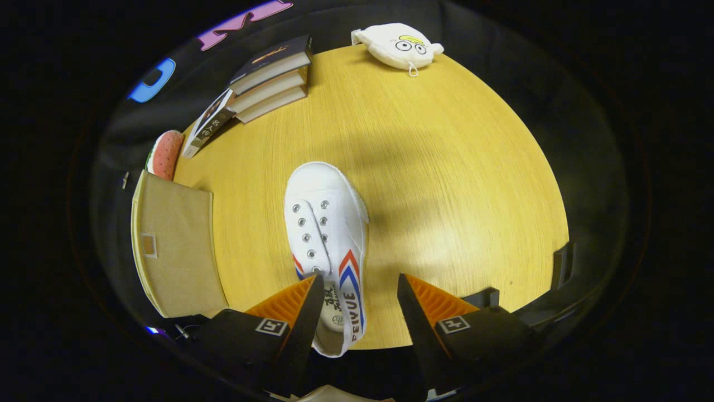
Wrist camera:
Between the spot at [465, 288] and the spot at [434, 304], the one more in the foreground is the spot at [434, 304].
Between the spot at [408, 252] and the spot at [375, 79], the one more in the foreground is the spot at [408, 252].
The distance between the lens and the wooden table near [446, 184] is 204 mm.
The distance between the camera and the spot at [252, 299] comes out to 233 mm.
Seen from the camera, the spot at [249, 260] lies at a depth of 244 mm.
